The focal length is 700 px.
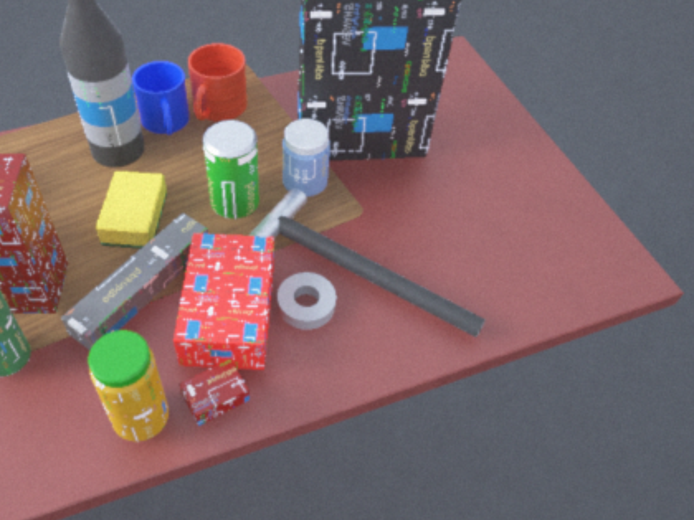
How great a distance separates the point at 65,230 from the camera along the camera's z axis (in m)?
0.896

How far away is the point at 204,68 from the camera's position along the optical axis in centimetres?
105.2

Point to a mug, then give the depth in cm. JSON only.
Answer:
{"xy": [161, 104], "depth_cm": 96.4}

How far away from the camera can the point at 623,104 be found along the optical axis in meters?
2.541

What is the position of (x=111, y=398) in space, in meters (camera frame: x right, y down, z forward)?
(-0.222, 0.131, 0.650)

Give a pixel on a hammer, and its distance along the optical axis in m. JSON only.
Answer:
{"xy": [362, 264], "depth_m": 0.867}

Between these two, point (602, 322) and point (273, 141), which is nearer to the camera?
point (602, 322)

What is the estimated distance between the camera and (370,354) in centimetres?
82.0

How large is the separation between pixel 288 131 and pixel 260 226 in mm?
131

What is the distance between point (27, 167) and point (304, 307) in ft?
1.131

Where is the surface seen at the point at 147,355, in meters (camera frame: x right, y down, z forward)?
(-0.187, 0.090, 0.646)

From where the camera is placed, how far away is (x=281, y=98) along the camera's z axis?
1089mm

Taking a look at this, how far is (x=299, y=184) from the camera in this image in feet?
3.074

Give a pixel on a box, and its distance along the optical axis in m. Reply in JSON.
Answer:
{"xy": [225, 301], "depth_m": 0.780}

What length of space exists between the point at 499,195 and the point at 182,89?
1.567 feet

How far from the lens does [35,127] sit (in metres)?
1.008

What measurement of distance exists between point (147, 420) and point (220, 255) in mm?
213

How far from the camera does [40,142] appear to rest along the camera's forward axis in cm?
99.0
